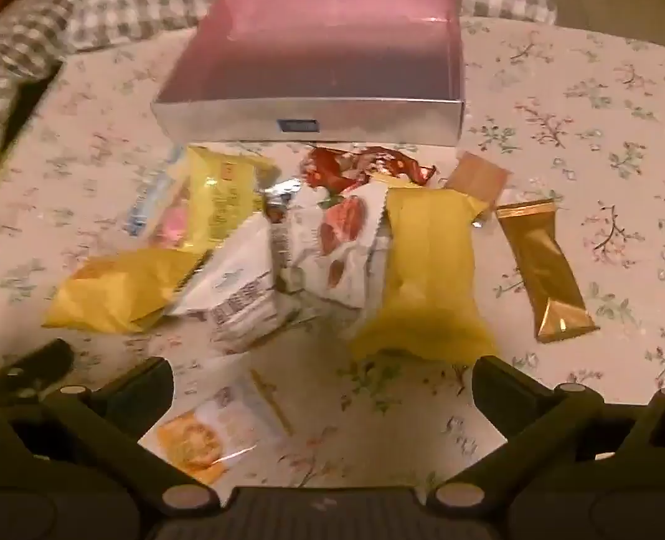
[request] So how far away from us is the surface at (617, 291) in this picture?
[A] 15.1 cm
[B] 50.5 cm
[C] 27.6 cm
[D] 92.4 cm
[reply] C
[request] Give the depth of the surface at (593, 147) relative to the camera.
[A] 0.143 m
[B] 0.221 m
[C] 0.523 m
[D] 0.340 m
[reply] D
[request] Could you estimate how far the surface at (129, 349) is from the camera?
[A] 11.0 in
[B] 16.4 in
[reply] A
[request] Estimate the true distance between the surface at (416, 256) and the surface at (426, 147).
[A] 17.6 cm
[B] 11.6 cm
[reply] B
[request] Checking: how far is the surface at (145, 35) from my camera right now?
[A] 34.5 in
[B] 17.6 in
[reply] B
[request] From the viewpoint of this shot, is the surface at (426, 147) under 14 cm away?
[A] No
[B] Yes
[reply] A
